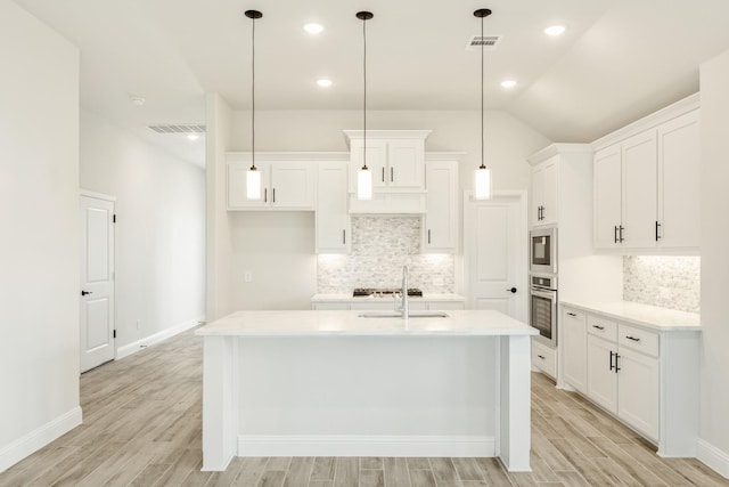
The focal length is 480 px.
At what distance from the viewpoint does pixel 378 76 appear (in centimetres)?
459

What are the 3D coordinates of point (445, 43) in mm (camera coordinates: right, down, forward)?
(649, -1589, 3861)

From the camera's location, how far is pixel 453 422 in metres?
3.29

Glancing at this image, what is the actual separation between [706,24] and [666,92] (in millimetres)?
908

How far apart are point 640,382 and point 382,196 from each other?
2903 millimetres

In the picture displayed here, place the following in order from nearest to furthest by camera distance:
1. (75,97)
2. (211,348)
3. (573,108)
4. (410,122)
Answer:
(211,348) < (75,97) < (573,108) < (410,122)

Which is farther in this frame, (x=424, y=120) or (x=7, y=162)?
(x=424, y=120)

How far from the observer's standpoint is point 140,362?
6004 millimetres

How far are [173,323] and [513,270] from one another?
5438mm

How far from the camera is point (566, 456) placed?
10.7 feet

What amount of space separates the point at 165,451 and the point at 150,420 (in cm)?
72

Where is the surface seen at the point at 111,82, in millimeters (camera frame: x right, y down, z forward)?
(-2453, -1555, 4688)

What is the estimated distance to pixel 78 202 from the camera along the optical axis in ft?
12.6

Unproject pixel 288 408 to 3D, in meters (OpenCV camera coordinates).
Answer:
(-0.52, 1.12, 3.29)

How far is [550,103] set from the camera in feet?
16.2

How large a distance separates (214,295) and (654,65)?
439 centimetres

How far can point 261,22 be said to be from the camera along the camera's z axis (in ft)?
11.4

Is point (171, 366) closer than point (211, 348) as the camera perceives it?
No

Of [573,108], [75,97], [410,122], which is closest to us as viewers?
[75,97]

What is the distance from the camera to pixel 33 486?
286 cm

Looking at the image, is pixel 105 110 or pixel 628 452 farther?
pixel 105 110

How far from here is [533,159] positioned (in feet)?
18.1

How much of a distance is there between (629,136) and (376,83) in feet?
7.63
